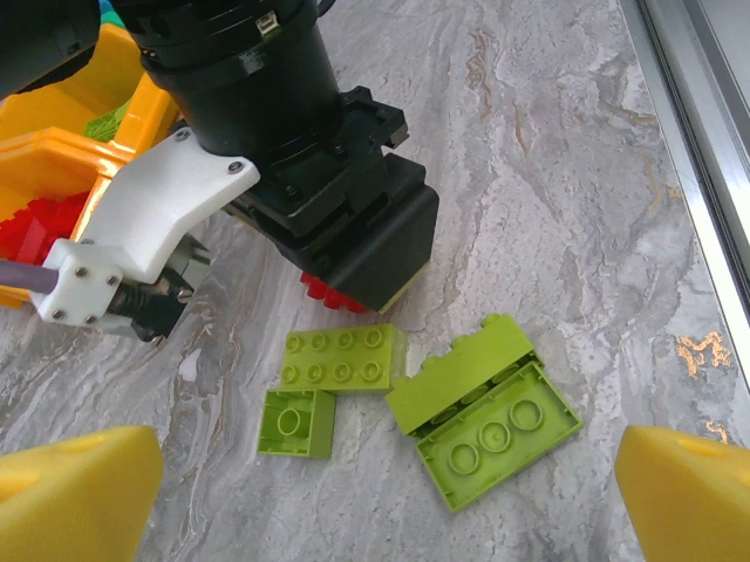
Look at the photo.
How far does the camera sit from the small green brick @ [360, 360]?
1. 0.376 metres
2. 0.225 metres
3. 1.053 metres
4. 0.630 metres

2. 0.225 metres

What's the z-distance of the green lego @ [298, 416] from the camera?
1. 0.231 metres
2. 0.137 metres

1. 0.231 metres

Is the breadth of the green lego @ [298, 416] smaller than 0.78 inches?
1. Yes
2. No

2. No

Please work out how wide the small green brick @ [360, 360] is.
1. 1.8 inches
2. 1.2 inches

2. 1.2 inches

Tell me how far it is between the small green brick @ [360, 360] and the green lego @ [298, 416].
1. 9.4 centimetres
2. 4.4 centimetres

2. 4.4 centimetres

